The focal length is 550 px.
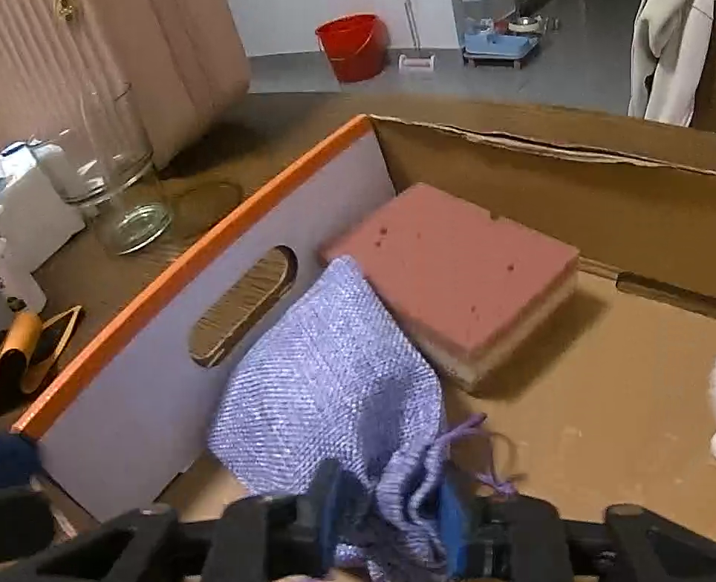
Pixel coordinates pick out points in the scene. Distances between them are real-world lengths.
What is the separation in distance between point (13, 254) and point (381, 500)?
328mm

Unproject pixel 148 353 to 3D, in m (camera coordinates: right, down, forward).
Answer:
(-0.080, 0.023, 0.199)

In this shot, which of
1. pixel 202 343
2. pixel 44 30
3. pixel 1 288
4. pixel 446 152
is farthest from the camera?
pixel 44 30

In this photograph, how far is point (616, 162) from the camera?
20.5cm

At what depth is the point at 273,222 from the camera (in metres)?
0.238

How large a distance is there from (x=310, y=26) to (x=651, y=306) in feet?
9.889

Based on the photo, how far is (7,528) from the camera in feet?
0.314

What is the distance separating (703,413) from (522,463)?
7.6cm

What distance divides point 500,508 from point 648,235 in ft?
0.553

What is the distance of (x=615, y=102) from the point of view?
1.972 meters

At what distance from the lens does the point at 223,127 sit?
20.44 inches

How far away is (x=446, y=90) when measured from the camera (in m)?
2.327

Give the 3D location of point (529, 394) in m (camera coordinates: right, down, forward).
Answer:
(0.067, 0.040, 0.208)

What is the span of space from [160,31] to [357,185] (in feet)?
0.836

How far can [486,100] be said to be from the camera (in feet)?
1.390

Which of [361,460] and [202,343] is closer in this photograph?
[361,460]

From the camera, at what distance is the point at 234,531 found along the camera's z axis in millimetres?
84

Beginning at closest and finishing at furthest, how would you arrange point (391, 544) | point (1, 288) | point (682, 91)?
point (391, 544) < point (1, 288) < point (682, 91)

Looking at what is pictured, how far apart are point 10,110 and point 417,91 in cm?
215.2

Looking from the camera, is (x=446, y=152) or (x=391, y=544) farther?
(x=446, y=152)

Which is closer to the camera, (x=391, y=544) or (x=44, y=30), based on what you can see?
(x=391, y=544)

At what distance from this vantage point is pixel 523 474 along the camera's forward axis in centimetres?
18.3

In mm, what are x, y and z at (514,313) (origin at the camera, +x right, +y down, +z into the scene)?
(58, 8, 201)
